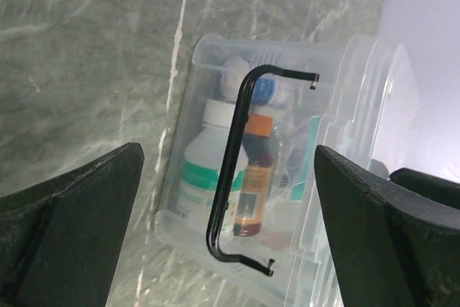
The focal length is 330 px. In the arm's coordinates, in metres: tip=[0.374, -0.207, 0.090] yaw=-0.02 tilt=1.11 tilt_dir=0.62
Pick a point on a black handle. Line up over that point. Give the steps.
Black handle: pixel (239, 119)
Spot straight below the gripper: (123, 122)
Error right in the picture ≈ 0.019 m
Error up in the picture ≈ 0.008 m
Picture right, in the arm's axes = (cos(yaw), sin(yaw)) = (cos(-0.02), sin(-0.02)) = (1.000, -0.020)
Picture up, in the arm's axes = (-sin(yaw), cos(yaw)) = (0.020, 1.000)
Move = error right × picture right + error up × picture up = 0.019 × (1.000, -0.020) + 0.008 × (0.020, 1.000) = (0.019, 0.008) m
Goal = tip + move = (0.374, -0.207) + (0.019, 0.008) = (0.393, -0.199) m
Distance to move = √(0.019² + 0.008²) = 0.021 m
Lined up before moving (within 0.02 m)? 0.021 ≥ 0.02, so no
